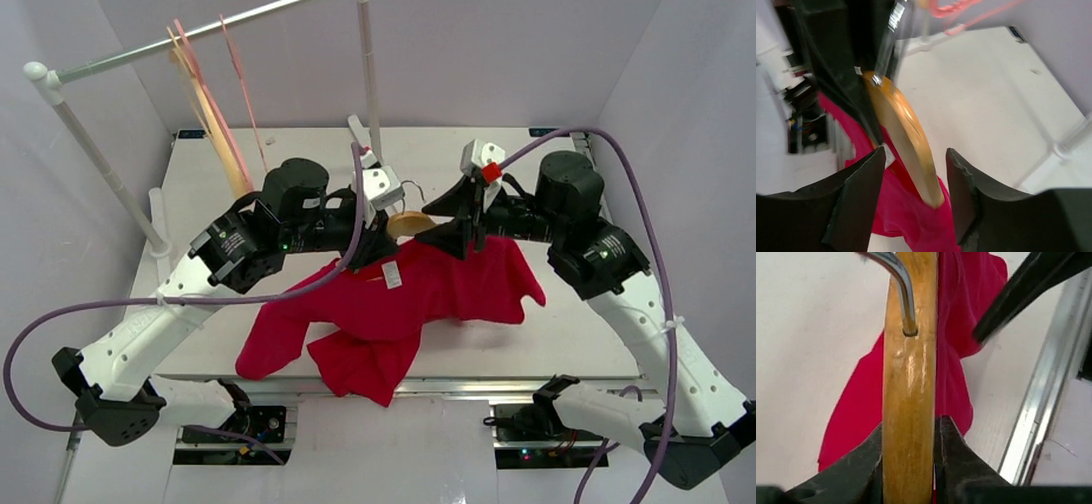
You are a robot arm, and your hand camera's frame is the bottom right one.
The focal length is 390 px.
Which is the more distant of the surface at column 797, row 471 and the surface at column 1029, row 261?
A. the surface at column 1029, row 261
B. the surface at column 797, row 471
B
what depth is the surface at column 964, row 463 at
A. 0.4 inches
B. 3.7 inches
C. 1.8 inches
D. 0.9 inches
B
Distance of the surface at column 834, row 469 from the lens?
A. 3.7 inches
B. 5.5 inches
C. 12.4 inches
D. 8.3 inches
A
